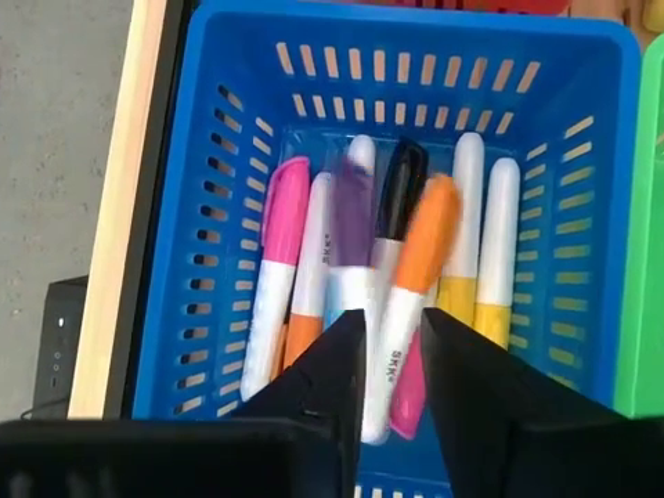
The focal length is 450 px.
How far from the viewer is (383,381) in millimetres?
142

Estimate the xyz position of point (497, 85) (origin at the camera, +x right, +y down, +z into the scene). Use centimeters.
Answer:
(4.8, -4.7, 12.7)

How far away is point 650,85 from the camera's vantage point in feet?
0.333

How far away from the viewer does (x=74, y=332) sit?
0.549m

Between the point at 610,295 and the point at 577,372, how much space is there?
22 mm

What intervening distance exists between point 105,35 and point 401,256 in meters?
1.258

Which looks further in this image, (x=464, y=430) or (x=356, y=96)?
(x=356, y=96)

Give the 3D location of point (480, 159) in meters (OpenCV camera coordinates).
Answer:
(0.051, -0.030, 0.150)

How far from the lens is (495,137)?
15.1cm

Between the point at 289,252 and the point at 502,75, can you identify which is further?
the point at 289,252

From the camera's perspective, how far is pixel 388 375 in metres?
0.142

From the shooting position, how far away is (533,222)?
140 mm

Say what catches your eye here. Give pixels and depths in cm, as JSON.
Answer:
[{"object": "blue bin", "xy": [242, 83], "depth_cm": 13.7}, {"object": "orange-capped marker", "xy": [415, 270], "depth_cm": 13.8}]

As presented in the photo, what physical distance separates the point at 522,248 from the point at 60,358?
23.18 inches

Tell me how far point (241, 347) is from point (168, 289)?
0.047m

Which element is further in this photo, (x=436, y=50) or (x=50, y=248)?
(x=50, y=248)

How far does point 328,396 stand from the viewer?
2.53 inches

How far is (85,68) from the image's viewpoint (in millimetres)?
1129
